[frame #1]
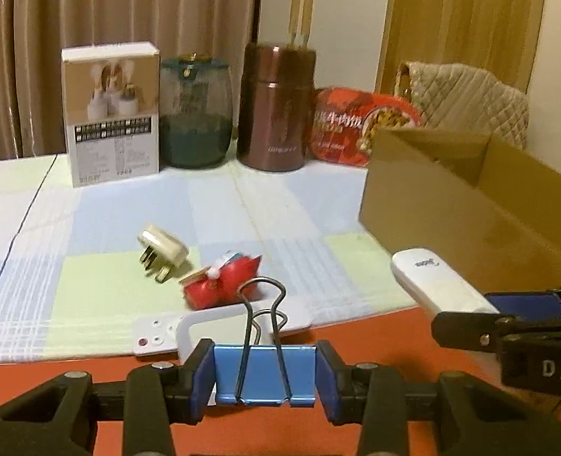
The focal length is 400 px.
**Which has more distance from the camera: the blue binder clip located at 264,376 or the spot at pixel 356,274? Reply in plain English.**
Looks like the spot at pixel 356,274.

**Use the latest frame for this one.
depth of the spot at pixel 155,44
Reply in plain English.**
The spot at pixel 155,44 sits about 1.269 meters away.

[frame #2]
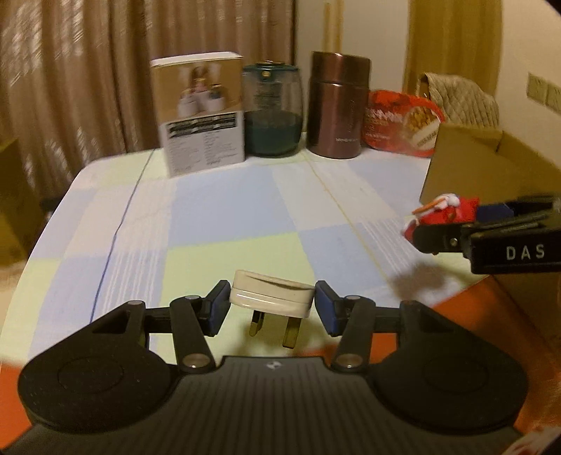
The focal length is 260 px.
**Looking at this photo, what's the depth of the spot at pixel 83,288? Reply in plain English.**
Around 0.216 meters.

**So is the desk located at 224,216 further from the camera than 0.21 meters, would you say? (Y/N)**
Y

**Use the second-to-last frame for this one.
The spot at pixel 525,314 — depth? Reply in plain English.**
0.190 meters.

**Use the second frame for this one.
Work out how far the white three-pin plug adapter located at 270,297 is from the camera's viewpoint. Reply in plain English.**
I'd estimate 0.137 meters.

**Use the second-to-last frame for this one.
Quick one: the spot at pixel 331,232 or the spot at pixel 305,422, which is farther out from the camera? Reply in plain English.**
That's the spot at pixel 331,232.

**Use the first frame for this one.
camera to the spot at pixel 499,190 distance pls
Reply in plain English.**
About 0.512 meters.

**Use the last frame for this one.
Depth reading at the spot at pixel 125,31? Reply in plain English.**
Roughly 0.775 meters from the viewpoint.

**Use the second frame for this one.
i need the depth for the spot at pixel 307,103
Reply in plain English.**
0.446 meters from the camera.

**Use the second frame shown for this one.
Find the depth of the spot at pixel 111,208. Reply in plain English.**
That's 0.326 meters.

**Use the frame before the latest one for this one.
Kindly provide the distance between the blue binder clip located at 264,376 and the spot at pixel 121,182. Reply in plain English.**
Approximately 0.470 meters.

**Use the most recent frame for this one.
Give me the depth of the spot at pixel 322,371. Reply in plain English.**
Estimated at 0.056 meters.

